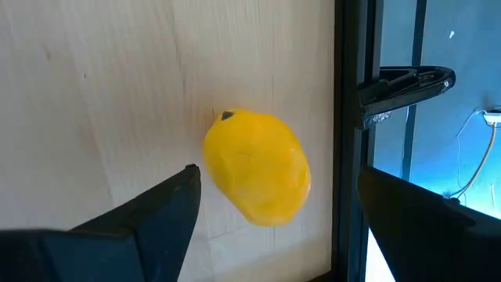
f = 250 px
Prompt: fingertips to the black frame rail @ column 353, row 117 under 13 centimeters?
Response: yes

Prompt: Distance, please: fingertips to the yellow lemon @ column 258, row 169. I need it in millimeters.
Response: 9 millimeters

